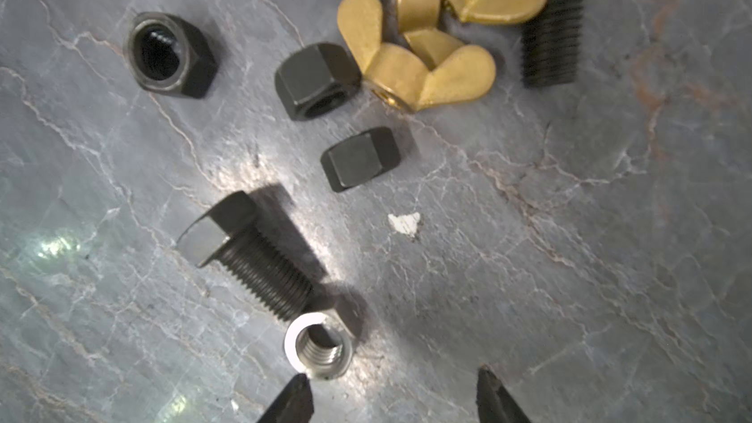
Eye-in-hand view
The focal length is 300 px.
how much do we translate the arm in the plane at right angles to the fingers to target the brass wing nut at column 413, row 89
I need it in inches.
Right: 0.1 inches, up: 3.2 inches
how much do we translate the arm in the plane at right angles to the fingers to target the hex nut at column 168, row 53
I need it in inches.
Left: 3.0 inches, up: 3.5 inches
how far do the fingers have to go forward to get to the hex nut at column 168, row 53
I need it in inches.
1.9 inches
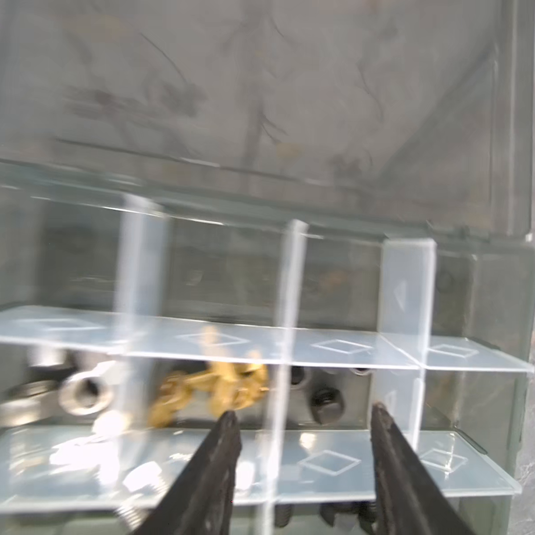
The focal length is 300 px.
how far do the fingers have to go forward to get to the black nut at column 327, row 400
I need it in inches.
3.1 inches
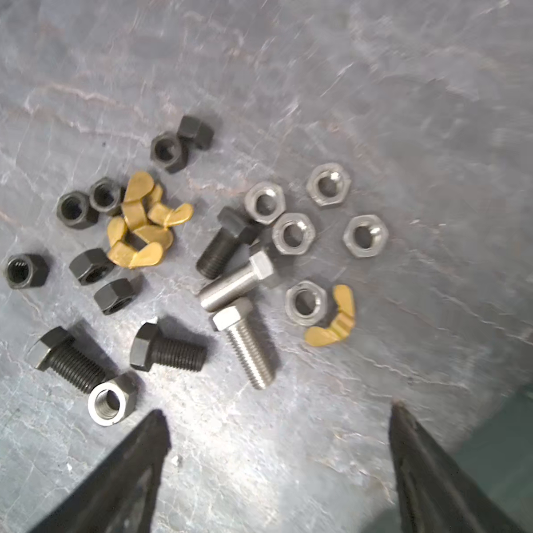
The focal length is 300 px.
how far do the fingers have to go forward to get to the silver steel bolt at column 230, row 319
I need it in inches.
3.0 inches
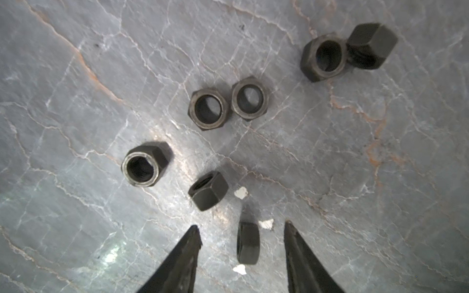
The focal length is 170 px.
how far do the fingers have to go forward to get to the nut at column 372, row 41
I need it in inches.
1.1 inches
